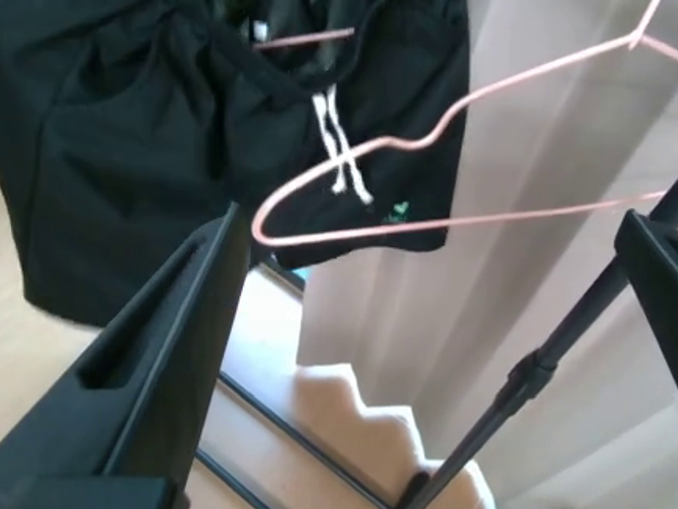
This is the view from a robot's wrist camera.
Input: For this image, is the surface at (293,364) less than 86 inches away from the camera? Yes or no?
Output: yes
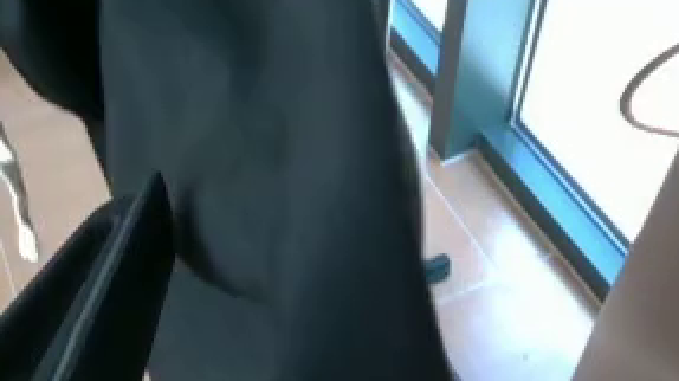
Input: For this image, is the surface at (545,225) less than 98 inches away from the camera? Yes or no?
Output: yes
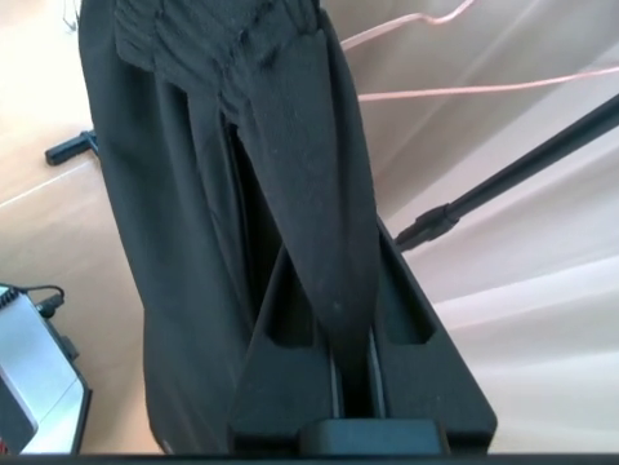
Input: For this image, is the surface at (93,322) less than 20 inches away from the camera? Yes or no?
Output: no
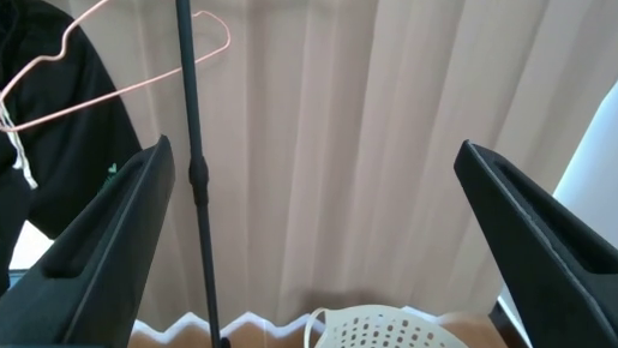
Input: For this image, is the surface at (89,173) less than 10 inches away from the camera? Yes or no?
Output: no
